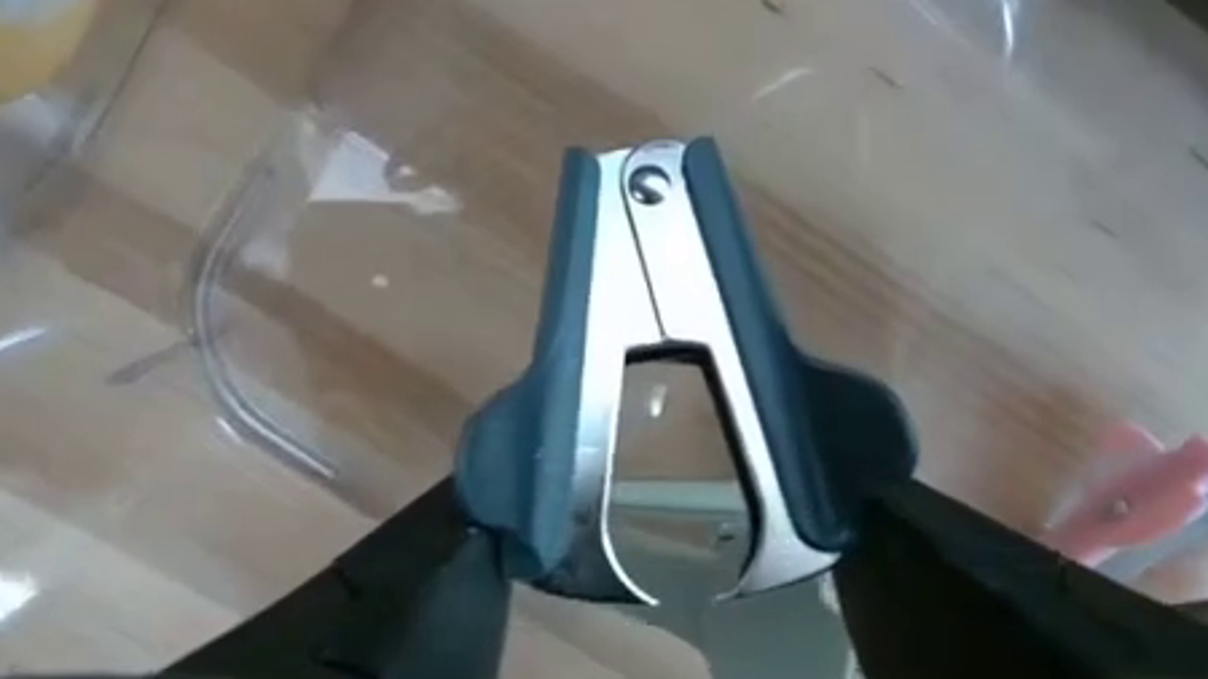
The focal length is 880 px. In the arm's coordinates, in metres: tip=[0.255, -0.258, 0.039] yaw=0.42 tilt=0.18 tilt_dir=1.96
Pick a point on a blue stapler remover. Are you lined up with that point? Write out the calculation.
Blue stapler remover: at (661, 390)
Going straight down, the gripper lands at: (680, 489)
Offset right in the image ≈ -0.004 m
Offset up in the image ≈ 0.016 m
Image right, in the arm's axes = (cos(yaw), sin(yaw)) = (cos(0.42), sin(0.42)) = (0.913, 0.408)
Image up, in the arm's axes = (-sin(yaw), cos(yaw)) = (-0.408, 0.913)
Move = offset right × image right + offset up × image up = -0.004 × (0.913, 0.408) + 0.016 × (-0.408, 0.913) = (-0.010, 0.013) m
New position = tip + move = (0.255, -0.258) + (-0.010, 0.013) = (0.245, -0.245) m
Distance to move = √((-0.010)² + 0.013²) = 0.016 m
Lined up (within 0.02 m)? 0.016 < 0.02, so yes
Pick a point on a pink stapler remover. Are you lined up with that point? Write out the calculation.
Pink stapler remover: at (1177, 497)
Going straight down, the gripper lands at: (680, 489)
Offset right in the image ≈ 0.091 m
Offset up in the image ≈ -0.017 m
Image right, in the arm's axes = (cos(yaw), sin(yaw)) = (cos(0.42), sin(0.42)) = (0.913, 0.408)
Image up, in the arm's axes = (-sin(yaw), cos(yaw)) = (-0.408, 0.913)
Move = offset right × image right + offset up × image up = 0.091 × (0.913, 0.408) + (-0.017) × (-0.408, 0.913) = (0.090, 0.022) m
New position = tip + move = (0.255, -0.258) + (0.090, 0.022) = (0.345, -0.236) m
Distance to move = √(0.090² + 0.022²) = 0.093 m
Lined up (within 0.02 m)? 0.093 ≥ 0.02, so no
